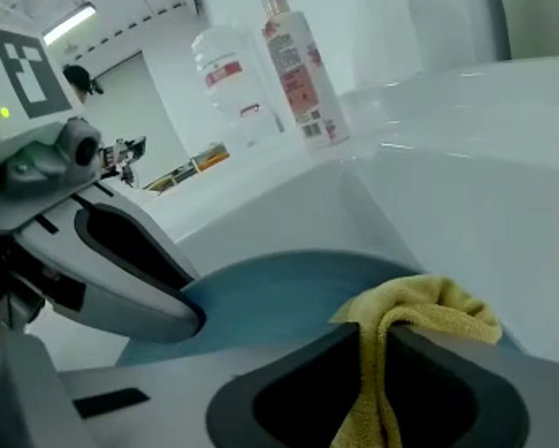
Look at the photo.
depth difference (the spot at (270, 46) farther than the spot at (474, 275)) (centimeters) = 15
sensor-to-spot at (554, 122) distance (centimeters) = 8
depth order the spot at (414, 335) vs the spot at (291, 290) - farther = spot at (291, 290)
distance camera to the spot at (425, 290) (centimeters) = 10
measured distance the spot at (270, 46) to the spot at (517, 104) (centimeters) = 29
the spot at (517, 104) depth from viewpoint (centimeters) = 11
